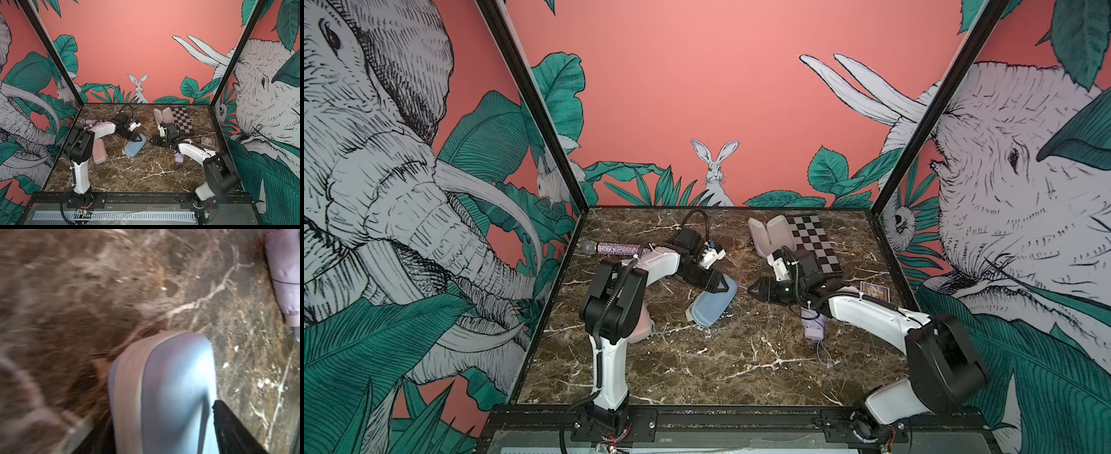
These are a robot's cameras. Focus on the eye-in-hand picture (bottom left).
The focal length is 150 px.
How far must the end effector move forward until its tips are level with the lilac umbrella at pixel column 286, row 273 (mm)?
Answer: 175 mm.
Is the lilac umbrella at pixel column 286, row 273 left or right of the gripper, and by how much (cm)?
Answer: Right by 18.5 cm.
